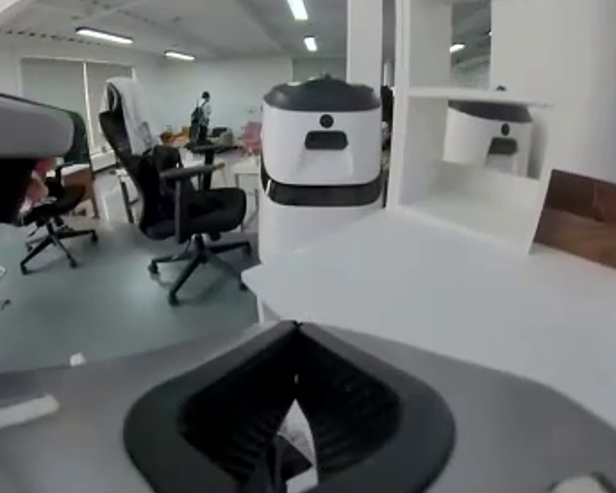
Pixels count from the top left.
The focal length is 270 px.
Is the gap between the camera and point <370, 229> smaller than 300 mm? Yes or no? No
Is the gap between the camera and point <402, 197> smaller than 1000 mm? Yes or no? Yes
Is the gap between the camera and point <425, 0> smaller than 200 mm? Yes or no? No
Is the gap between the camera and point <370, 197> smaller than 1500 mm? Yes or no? Yes
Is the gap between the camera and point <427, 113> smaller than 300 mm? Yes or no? No
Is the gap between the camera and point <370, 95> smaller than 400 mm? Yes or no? No
